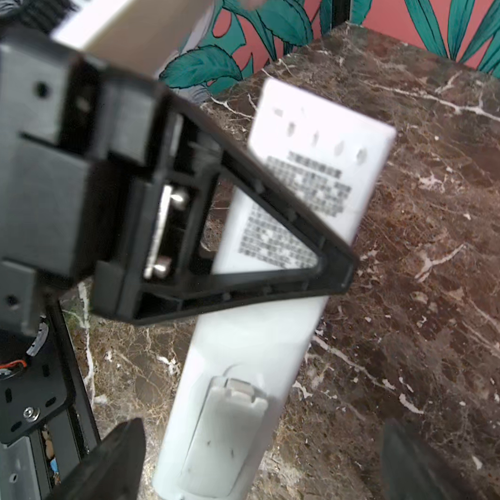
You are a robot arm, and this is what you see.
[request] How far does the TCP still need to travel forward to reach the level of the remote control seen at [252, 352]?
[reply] 39 millimetres
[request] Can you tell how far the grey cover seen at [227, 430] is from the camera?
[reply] 137 millimetres
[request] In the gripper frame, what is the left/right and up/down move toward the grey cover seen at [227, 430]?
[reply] 13 millimetres left; 37 millimetres down
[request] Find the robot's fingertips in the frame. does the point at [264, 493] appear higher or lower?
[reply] lower
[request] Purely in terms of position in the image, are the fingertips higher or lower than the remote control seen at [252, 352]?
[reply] lower
